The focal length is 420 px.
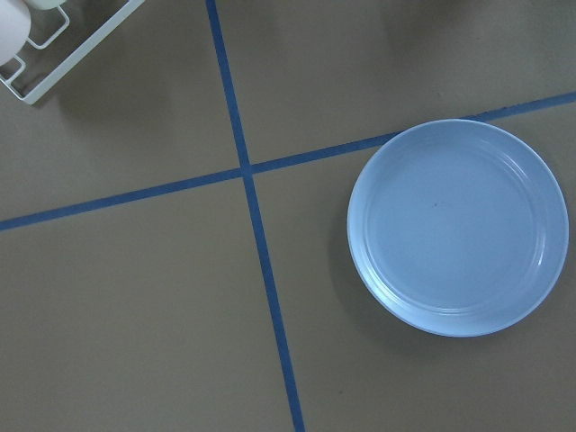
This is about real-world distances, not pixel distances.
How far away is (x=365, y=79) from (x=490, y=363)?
30.6 cm

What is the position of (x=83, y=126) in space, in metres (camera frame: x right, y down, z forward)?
(-0.200, -0.090, 0.408)

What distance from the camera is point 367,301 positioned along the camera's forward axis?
40.8cm

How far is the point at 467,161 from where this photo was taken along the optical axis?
41.0cm

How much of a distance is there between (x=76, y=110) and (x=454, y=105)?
0.375m

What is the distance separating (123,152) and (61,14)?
0.152 metres

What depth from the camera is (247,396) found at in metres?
0.396

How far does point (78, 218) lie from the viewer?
1.316 feet

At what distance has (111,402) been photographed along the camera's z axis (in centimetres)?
39.2

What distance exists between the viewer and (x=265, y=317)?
1.319 ft

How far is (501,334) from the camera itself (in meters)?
0.411

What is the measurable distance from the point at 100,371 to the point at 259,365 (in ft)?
0.491

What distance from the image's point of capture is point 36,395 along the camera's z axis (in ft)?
1.280

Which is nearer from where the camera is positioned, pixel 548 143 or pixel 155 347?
pixel 155 347

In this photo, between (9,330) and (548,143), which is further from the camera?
(548,143)

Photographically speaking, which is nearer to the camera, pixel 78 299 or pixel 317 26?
pixel 78 299

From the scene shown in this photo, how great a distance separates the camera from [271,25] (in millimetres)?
422

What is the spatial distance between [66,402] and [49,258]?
13.6 cm

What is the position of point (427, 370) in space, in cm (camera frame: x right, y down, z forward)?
(13.5, 14.7, 40.5)

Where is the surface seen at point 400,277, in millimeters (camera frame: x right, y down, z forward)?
(107, 57, 402)

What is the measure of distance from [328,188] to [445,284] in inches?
5.77
